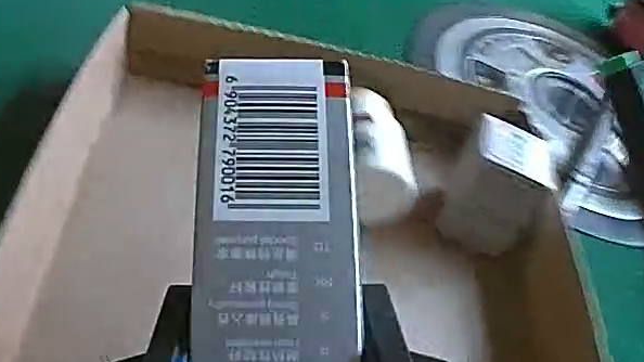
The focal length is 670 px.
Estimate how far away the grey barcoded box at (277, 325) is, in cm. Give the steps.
Actual size ≈ 2.7 cm
Endpoints: (191, 325), (360, 325)
Size in pixels = 360 - 191 = 169 px
Depth = focal length × actual size / size in pixels = 670 × 2.7 / 169 = 10.7 cm
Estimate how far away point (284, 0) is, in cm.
41.1
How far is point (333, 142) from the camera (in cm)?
11.1
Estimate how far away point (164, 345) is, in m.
0.099
